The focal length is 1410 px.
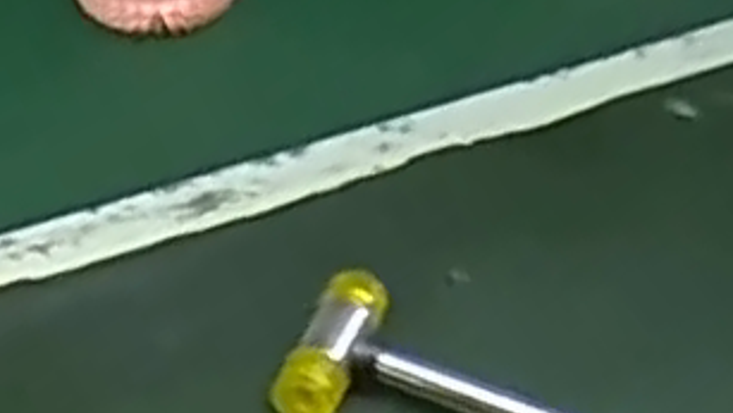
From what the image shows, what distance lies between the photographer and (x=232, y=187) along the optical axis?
0.612 meters

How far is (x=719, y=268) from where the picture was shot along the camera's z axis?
1.920ft

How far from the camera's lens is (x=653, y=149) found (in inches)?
25.05

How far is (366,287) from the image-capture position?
533 mm

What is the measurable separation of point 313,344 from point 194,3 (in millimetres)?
268

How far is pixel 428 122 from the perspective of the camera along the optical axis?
0.663 metres

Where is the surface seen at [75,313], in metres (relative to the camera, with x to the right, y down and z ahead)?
(-0.110, 0.041, 0.530)

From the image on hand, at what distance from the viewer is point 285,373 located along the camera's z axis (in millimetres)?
506

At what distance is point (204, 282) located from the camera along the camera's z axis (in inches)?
21.40

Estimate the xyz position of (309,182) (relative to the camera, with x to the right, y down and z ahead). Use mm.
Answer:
(-24, -10, 598)

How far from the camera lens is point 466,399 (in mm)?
506

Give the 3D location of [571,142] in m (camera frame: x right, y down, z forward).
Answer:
(0.091, -0.029, 0.628)

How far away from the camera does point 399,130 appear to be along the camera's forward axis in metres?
0.646
